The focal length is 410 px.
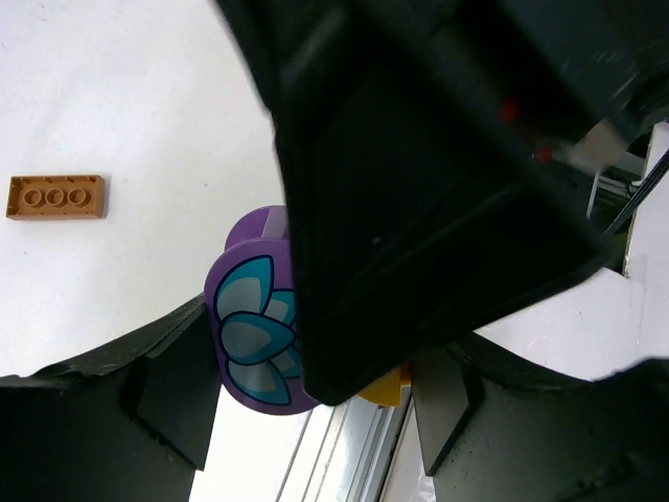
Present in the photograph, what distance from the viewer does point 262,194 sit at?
318 millimetres

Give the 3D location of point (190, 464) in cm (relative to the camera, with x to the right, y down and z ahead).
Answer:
(-3.8, 5.5, 10.6)

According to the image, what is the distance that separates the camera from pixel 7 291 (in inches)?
11.53

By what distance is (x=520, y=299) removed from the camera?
0.255 feet

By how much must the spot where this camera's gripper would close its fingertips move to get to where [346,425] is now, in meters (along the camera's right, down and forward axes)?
(0.015, 0.105, 0.143)

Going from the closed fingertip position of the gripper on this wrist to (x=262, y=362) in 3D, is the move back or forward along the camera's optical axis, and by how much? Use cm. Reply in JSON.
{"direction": "back", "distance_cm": 2.5}

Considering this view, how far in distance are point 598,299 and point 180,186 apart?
33.2cm

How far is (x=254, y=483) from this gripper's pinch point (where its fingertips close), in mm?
192

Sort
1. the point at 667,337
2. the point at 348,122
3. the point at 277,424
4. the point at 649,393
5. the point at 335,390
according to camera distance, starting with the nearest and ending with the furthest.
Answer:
1. the point at 649,393
2. the point at 348,122
3. the point at 335,390
4. the point at 277,424
5. the point at 667,337

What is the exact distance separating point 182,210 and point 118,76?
0.130 meters

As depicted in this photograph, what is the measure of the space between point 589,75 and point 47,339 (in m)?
0.341

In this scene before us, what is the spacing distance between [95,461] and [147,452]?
0.058 feet

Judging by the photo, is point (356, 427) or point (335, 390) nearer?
point (335, 390)

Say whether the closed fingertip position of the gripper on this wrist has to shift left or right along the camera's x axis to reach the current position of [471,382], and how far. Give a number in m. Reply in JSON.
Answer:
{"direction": "right", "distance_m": 0.032}

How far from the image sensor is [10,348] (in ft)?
0.933

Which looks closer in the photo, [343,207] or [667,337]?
[343,207]

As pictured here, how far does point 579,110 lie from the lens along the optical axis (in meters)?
0.076

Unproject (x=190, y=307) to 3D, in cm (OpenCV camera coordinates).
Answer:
(-4.3, 1.6, 12.2)

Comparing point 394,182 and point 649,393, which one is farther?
point 394,182

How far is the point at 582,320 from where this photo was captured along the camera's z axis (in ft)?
1.006

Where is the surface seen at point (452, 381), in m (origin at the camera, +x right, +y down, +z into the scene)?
(0.025, 0.027, 0.088)

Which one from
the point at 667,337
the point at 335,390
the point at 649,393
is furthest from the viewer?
the point at 667,337

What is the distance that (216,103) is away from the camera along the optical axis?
33.3 cm

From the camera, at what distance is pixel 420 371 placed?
0.119 m

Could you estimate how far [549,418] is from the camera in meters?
0.049

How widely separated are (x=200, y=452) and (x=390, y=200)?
89mm
